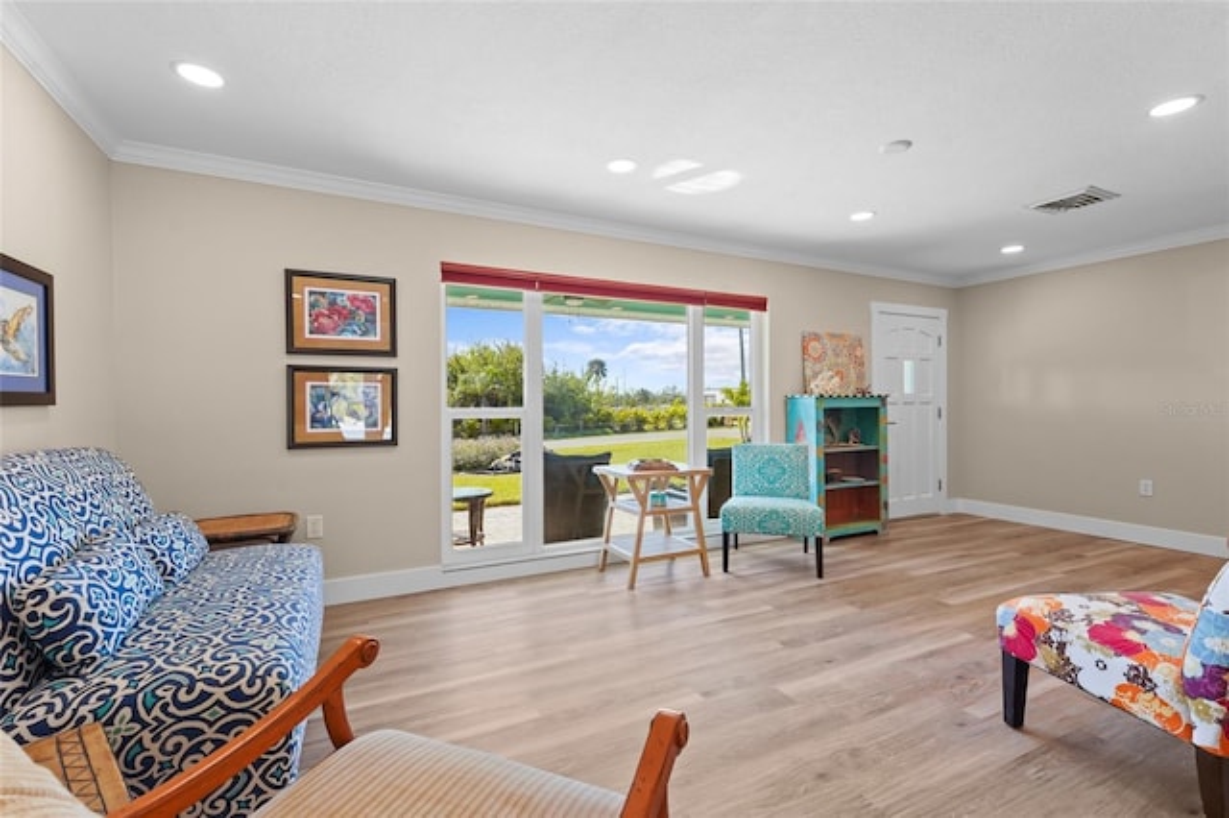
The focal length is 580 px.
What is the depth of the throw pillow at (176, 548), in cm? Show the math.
Endpoints: (151, 514), (192, 571)
True span ≈ 26.2 cm
Span in the image = sqrt((192 - 151)^2 + (571 - 514)^2) = 70 px
Distance from the camera = focal length * true span / span in the image = 580 * 26.2 / 70 = 217.1 cm
